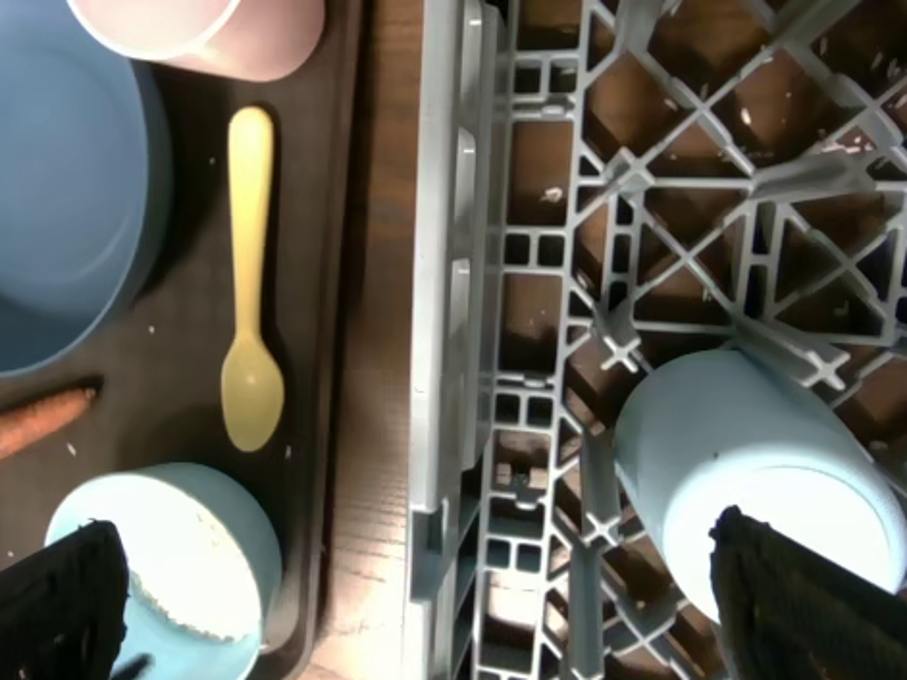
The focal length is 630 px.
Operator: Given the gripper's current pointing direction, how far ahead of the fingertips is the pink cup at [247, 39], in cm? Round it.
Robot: 17 cm
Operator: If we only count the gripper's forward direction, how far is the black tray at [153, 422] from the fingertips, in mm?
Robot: 210 mm
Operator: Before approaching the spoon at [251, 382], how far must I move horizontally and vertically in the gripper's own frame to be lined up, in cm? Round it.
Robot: left: 8 cm, down: 7 cm
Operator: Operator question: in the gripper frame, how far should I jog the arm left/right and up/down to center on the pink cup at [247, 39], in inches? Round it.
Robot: left: 2 in, up: 3 in
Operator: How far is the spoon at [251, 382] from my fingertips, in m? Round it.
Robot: 0.22 m
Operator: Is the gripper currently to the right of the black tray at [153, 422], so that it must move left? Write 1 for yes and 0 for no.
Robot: 1
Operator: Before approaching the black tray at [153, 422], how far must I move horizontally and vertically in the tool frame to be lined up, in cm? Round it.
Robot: left: 14 cm, down: 10 cm
